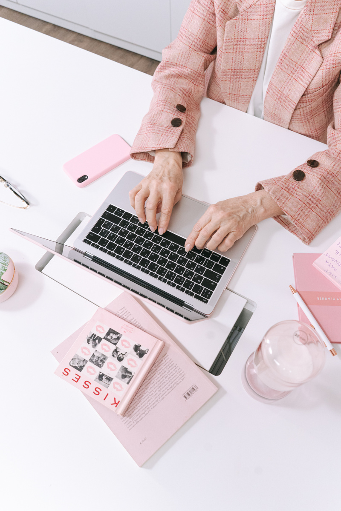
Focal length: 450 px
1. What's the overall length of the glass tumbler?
13.2 centimeters.
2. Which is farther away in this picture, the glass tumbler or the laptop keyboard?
The laptop keyboard.
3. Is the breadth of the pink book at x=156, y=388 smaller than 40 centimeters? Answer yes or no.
Yes.
